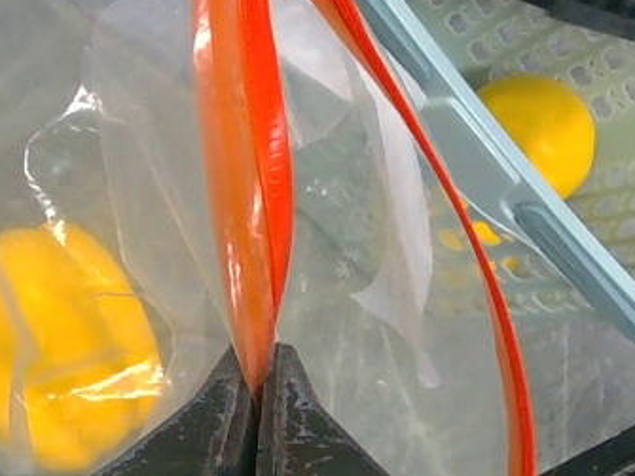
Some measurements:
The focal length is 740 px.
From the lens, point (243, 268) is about 11.6 cm away.
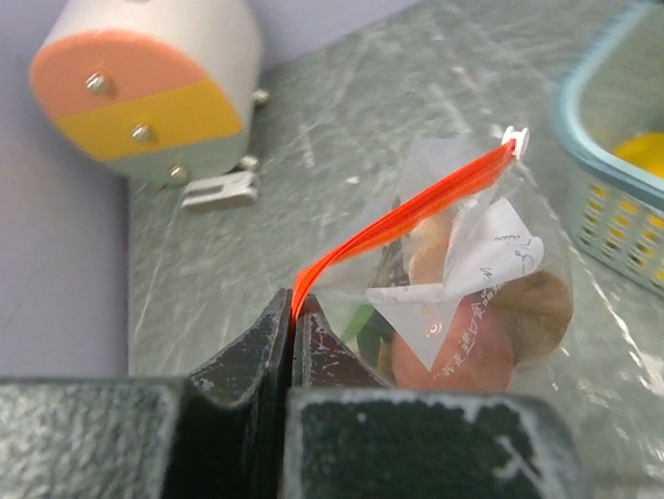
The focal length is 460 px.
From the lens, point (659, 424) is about 36.4 cm away.
